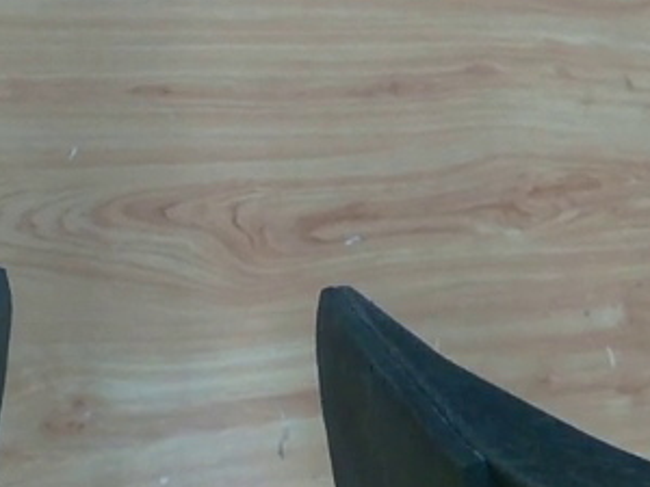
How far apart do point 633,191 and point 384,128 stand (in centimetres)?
17.8

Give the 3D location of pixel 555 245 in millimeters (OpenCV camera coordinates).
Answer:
(136, 0, 601)

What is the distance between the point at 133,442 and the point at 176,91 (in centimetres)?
18.9

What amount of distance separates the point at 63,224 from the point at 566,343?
1.009 ft

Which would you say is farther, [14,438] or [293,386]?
[293,386]

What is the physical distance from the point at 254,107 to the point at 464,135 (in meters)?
0.14

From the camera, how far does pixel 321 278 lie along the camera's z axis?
0.53 meters

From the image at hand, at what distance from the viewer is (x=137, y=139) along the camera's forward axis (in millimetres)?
495

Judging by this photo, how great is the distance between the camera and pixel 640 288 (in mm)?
622

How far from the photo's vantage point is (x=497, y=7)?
0.61 meters

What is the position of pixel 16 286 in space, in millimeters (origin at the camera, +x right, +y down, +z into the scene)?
(-155, 22, 454)

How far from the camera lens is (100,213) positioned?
479 millimetres

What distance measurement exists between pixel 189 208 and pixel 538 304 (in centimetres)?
22.2

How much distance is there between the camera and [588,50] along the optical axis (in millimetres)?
641

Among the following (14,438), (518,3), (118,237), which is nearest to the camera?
(14,438)

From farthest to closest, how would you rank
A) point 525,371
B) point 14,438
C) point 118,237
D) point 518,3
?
point 518,3
point 525,371
point 118,237
point 14,438

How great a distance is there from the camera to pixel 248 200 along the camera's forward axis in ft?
1.70

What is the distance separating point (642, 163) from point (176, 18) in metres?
0.32

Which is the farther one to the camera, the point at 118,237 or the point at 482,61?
the point at 482,61

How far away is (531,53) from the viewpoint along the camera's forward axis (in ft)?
2.04

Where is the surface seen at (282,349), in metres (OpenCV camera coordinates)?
(-0.025, 0.057, 0.512)

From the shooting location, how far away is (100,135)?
0.49 meters
